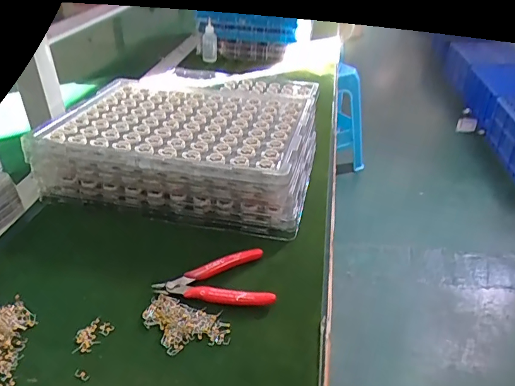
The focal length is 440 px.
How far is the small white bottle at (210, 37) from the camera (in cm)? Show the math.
Edges: (209, 18), (209, 63)
Actual span parallel to the image plane ≈ 11.6 cm
Span in the image = 63 - 18 = 45 px
Distance from the camera = focal length × actual span / span in the image = 440 × 11.6 / 45 = 113.4 cm
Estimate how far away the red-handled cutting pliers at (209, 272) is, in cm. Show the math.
Edges: (151, 287), (263, 253)
Actual span parallel to the image plane ≈ 12.4 cm
Span in the image = √((263 - 151)² + (287 - 253)²) = 117 px
Distance from the camera = focal length × actual span / span in the image = 440 × 12.4 / 117 = 46.6 cm
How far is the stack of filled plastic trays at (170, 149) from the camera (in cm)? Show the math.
Edges: (22, 143), (313, 162)
Actual span parallel to the image plane ≈ 43.1 cm
Span in the image = √((313 - 22)² + (162 - 143)²) = 292 px
Distance from the camera = focal length × actual span / span in the image = 440 × 43.1 / 292 = 64.9 cm
